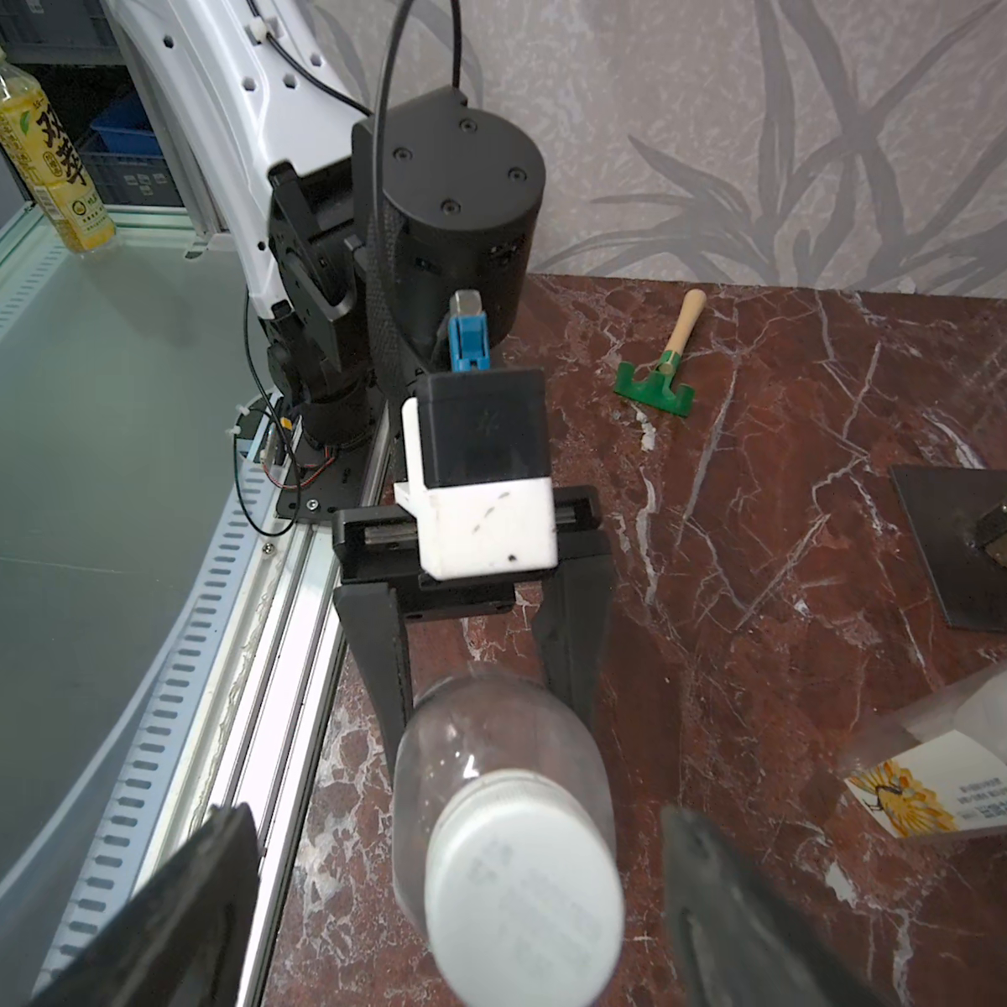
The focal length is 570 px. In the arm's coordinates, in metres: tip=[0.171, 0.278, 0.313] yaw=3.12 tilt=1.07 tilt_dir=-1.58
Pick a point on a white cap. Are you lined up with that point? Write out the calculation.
White cap: at (524, 889)
Spot straight below the gripper: (459, 846)
Offset right in the image: about 0.013 m
Offset up in the image: about -0.007 m
Image right, in the arm's axes = (cos(yaw), sin(yaw)) = (cos(3.12), sin(3.12)) = (-1.000, 0.022)
Image up, in the arm's axes = (-sin(yaw), cos(yaw)) = (-0.022, -1.000)
Move = offset right * image right + offset up * image up = 0.013 * (-1.000, 0.022) + (-0.007) * (-0.022, -1.000) = (-0.013, 0.007) m
Goal = tip + move = (0.171, 0.278) + (-0.013, 0.007) = (0.158, 0.285) m
Distance to move = sqrt((-0.013)^2 + 0.007^2) = 0.015 m
Lined up (within 0.02 m)? 0.015 < 0.02, so yes
